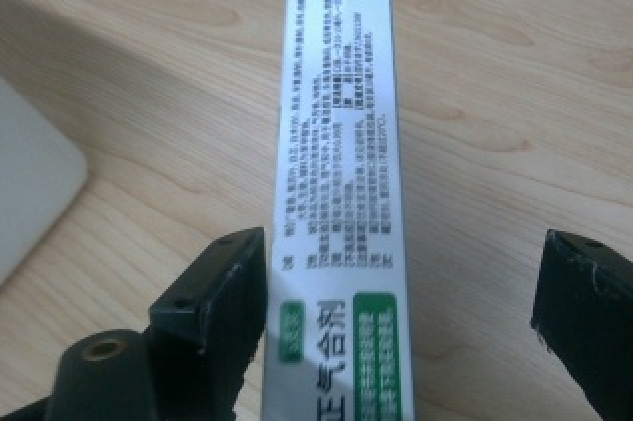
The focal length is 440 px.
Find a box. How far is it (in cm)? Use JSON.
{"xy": [340, 248], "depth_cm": 8.6}
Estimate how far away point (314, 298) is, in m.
0.082
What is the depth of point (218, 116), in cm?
21.2
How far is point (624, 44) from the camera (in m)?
0.218
